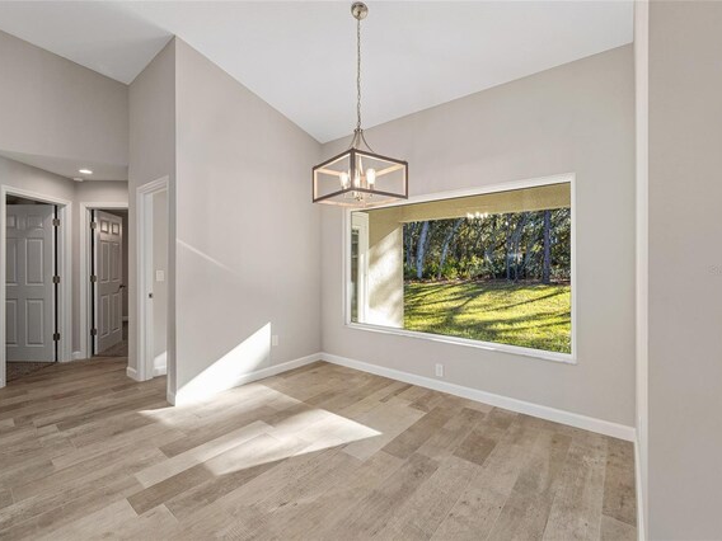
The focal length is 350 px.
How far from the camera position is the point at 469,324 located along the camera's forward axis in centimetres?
364

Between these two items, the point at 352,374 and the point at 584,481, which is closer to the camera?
the point at 584,481

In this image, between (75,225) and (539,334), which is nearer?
(539,334)

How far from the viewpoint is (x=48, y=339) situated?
14.7 ft

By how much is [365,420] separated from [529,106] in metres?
3.05

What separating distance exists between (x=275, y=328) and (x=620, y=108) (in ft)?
12.6

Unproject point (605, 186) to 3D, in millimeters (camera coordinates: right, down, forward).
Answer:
(1863, -646, 2766)

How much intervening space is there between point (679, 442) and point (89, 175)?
5.75 m

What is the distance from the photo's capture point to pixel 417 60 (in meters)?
3.12

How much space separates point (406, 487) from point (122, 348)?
5.04 meters

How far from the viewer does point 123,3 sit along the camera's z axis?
9.22 feet

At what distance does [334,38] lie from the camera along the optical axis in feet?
9.85

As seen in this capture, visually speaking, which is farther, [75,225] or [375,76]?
[75,225]

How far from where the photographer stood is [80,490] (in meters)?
1.99

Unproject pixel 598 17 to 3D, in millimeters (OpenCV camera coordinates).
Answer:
(1628, -1748, 2494)

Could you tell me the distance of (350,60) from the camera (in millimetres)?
3235

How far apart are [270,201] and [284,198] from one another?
222 millimetres

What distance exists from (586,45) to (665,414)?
2817 millimetres

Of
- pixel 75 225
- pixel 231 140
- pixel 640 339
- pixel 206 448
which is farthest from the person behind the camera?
pixel 75 225

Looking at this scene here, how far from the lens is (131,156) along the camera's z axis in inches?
155

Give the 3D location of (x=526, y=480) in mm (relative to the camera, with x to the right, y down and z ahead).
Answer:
(1009, 1286, 2194)

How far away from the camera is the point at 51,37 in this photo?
3.32m

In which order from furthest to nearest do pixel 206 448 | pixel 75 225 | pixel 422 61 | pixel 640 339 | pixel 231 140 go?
pixel 75 225
pixel 231 140
pixel 422 61
pixel 206 448
pixel 640 339
